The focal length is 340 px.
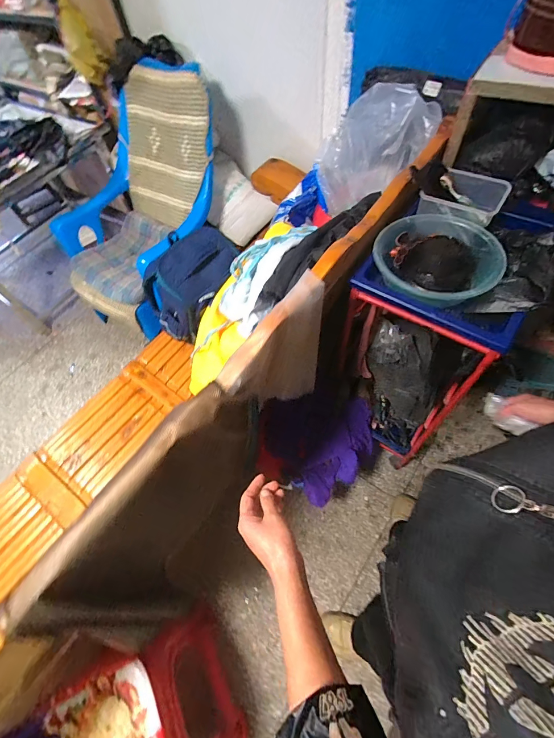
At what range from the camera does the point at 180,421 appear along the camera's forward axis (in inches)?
19.51

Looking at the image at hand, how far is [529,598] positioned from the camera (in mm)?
205

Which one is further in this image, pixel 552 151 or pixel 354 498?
pixel 354 498

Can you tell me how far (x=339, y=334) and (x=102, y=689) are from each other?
0.957 meters

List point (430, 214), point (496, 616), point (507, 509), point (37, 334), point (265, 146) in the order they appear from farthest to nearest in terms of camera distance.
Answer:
point (37, 334) > point (265, 146) > point (430, 214) > point (507, 509) > point (496, 616)

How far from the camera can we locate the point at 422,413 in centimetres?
113.9

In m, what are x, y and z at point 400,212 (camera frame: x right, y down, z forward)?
(0.269, -0.349, 0.755)

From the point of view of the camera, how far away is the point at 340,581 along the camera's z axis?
1.184 metres

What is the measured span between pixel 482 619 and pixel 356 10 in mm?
1486

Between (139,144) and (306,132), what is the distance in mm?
749

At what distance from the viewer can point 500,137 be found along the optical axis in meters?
0.840

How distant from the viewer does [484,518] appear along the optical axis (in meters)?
0.268

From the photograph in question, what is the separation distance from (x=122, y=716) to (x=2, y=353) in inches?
69.67

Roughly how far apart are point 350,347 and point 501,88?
0.638m

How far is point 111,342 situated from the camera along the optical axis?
5.675ft

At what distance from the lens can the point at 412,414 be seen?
1.164 m

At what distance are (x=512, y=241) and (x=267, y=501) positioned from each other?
0.738m

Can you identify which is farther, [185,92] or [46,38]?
[46,38]

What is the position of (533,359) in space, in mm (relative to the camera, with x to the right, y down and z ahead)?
(842, -39, 1198)

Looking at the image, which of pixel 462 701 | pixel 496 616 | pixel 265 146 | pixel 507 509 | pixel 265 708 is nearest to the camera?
pixel 462 701

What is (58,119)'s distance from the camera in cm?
173.0

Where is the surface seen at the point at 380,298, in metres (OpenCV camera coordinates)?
(0.212, -0.150, 0.721)

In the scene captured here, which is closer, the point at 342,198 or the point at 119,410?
the point at 342,198
